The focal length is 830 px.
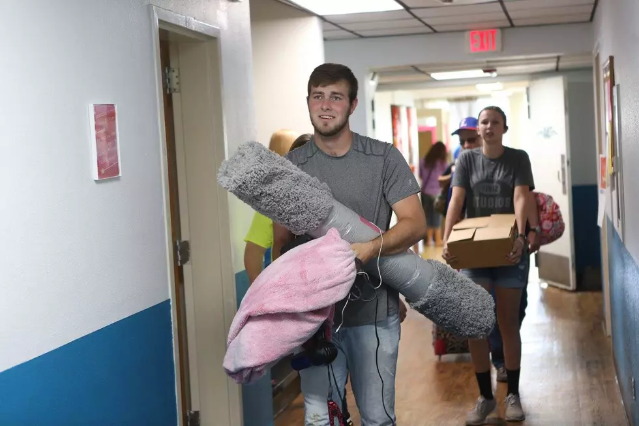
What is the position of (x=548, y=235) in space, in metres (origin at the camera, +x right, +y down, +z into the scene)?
(1.20, 0.12, 4.33)

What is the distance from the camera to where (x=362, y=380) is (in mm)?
2621

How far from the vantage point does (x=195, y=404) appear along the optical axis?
377 cm

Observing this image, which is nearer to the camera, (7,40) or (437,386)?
(7,40)

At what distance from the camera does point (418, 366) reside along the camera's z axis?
18.3 ft

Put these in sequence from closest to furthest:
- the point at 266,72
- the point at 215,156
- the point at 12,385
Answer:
the point at 12,385, the point at 215,156, the point at 266,72

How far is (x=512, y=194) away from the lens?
427 centimetres

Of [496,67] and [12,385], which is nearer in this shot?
[12,385]

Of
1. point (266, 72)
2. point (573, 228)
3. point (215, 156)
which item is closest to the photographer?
point (215, 156)

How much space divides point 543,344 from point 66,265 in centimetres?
443

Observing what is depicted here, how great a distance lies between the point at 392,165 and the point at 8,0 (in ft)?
3.93

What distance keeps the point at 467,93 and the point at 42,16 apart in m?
13.9

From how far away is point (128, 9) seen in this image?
9.12ft

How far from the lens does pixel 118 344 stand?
2.62m

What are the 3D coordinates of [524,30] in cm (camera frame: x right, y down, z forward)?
(163, -145, 659)

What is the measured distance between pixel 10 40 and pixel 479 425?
10.1 feet

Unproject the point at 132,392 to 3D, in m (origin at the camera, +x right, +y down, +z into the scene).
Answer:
(-0.62, 0.59, 2.72)

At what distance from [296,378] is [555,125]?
4.64 m

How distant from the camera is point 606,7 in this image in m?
4.66

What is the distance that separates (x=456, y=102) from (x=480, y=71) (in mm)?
8842

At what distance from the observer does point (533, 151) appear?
8.86m

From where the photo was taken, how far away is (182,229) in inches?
146
